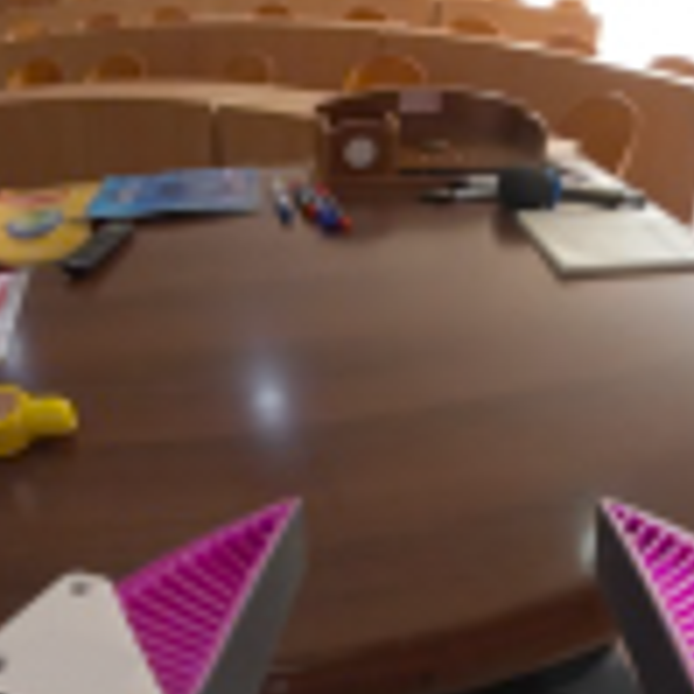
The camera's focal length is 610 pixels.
Prompt: Depth of the spot at (115, 318) from the viewer? (in inches) Tell me briefly.
Response: Looks like 26.2 inches.

Prompt: How far is the spot at (550, 234) from me, looking through this camera? (in inches) Tell me briefly.
Response: Around 32.8 inches.

Prompt: What is the distance between the camera and the spot at (382, 234)? (in inches) Tell me briefly.
Response: 33.2 inches.

